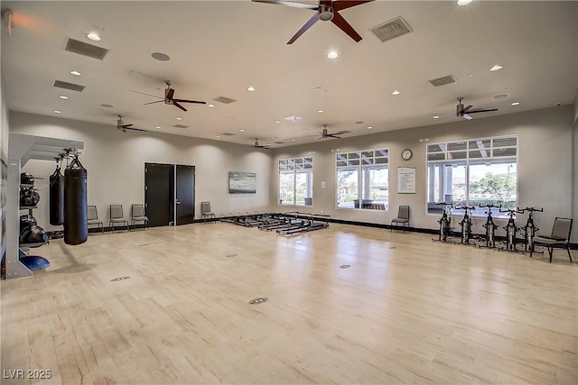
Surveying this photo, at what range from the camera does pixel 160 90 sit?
5953mm

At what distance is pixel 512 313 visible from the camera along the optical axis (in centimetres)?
327

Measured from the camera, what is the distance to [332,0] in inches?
114

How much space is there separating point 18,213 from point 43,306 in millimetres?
2055

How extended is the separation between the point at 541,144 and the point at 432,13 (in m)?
6.44

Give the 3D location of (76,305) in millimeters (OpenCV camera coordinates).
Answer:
(-2698, 1432, 3455)

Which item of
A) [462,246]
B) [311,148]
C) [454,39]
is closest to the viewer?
[454,39]

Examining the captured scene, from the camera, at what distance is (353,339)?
2670 millimetres

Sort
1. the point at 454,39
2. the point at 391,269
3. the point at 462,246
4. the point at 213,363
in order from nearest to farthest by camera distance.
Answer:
the point at 213,363 → the point at 454,39 → the point at 391,269 → the point at 462,246

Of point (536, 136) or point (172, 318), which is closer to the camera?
point (172, 318)

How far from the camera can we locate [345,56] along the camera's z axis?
438 cm

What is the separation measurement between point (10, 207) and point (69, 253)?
7.24ft

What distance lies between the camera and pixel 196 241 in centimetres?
770

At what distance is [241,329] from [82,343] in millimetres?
1496

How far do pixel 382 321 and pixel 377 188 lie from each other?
8459 mm

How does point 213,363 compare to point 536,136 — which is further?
point 536,136

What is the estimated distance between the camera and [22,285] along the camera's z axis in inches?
163

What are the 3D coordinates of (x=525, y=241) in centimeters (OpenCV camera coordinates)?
(577, 119, 665)

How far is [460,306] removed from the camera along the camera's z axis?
344 centimetres

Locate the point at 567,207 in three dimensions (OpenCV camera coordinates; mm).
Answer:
(7060, 389, 6902)

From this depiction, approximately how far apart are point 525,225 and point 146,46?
9.47 m

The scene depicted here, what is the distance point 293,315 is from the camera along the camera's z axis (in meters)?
3.18
